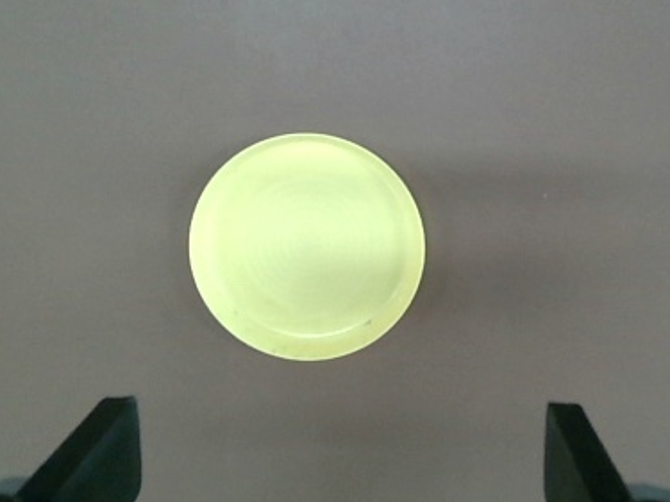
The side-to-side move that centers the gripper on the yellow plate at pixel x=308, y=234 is 0.05 m to the left.
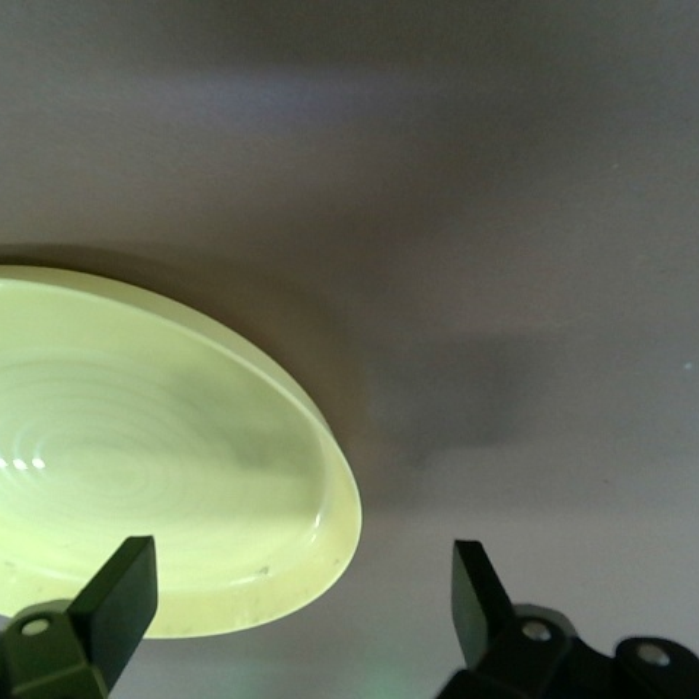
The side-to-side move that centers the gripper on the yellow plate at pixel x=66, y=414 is 0.08 m to the left.
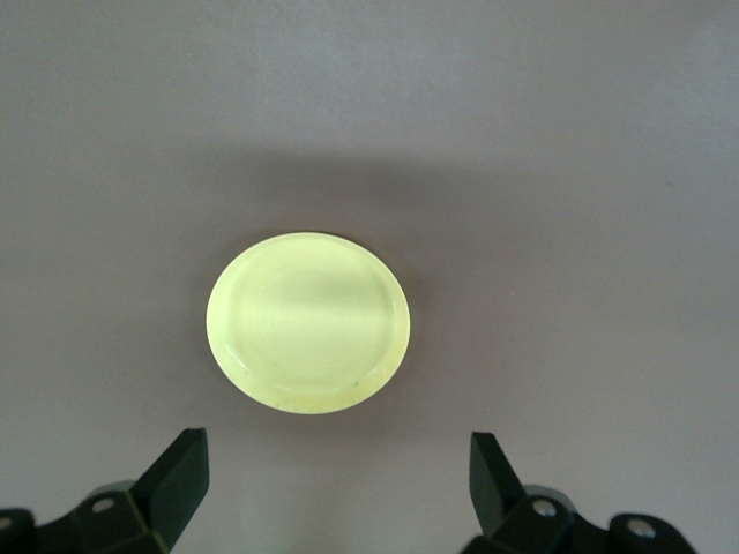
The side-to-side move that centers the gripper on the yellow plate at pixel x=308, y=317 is 0.05 m to the left.
